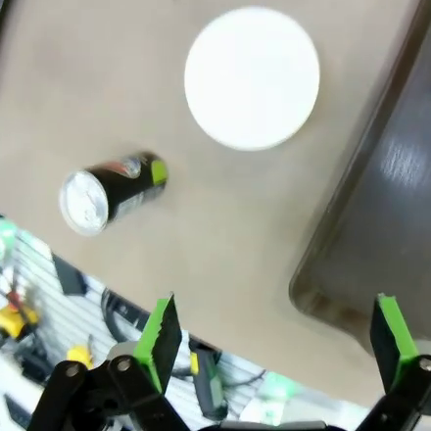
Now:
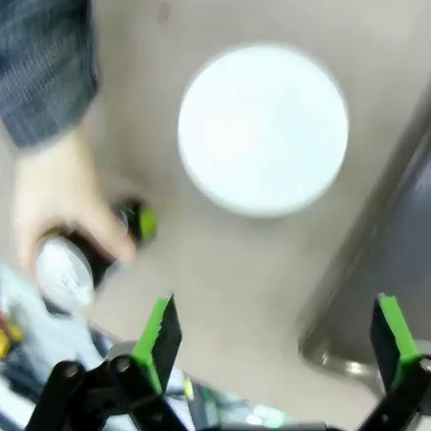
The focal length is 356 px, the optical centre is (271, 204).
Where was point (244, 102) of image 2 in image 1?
[236, 56]
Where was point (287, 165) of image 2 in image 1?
[272, 104]
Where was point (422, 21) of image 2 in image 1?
out of view
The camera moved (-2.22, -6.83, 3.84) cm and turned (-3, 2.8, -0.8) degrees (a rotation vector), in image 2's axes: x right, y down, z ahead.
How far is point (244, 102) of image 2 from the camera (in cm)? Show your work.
In image 1: (236, 56)
Lens distortion: too large to triangulate
Estimated depth: about 22.4 cm
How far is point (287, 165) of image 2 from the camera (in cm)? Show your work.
In image 1: (272, 104)
Lens distortion: small
With the camera's turn undone = (272, 104) rotated by (3, -2.8, 0.8) degrees = (256, 83)
Parallax in y = 83 - 165 = -82 px
Pixels from centre = 83 - 204 = -121 px
Depth = (focal length * move down - pixels from centre * move ahead) / parallax = (356 * (-6.83) - (-121) * 3.84) / (-82) = (-2431.48 - (-464.64)) / (-82) = -1966.84 / (-82) = 24.0 cm
